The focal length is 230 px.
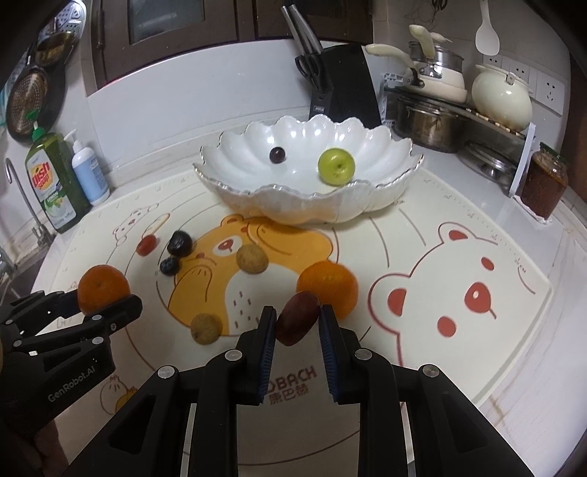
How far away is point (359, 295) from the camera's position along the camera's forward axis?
18.1cm

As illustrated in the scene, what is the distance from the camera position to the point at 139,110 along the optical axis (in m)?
0.329

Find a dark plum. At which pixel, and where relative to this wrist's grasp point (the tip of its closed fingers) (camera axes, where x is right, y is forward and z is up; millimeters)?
(179, 242), offset (-122, 83, 47)

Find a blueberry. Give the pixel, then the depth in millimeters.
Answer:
[170, 265], 199 millimeters

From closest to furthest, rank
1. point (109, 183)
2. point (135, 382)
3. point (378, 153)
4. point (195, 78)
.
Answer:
point (135, 382) < point (378, 153) < point (195, 78) < point (109, 183)

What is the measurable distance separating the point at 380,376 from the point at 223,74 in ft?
1.806

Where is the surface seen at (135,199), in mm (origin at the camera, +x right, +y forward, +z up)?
(-300, 335, 98)

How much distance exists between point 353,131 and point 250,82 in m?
0.274

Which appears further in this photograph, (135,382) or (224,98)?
(224,98)

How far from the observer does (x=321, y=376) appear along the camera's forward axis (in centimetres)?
13.7

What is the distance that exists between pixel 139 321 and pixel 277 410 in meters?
0.147

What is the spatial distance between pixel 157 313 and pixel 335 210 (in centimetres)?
18.6

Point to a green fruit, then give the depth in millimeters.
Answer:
(336, 166), 261 millimeters

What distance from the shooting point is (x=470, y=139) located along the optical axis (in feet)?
1.264

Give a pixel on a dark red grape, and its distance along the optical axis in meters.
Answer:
(297, 317), 0.113 meters

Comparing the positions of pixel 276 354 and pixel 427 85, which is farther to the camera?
pixel 427 85

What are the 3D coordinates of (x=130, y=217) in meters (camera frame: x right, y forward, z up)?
(-0.271, 0.294, 0.057)

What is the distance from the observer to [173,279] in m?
0.202

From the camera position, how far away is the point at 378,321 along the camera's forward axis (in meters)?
0.163

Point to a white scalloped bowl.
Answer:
[257,191]

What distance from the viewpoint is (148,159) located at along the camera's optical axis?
40.1 centimetres

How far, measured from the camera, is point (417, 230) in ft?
0.769
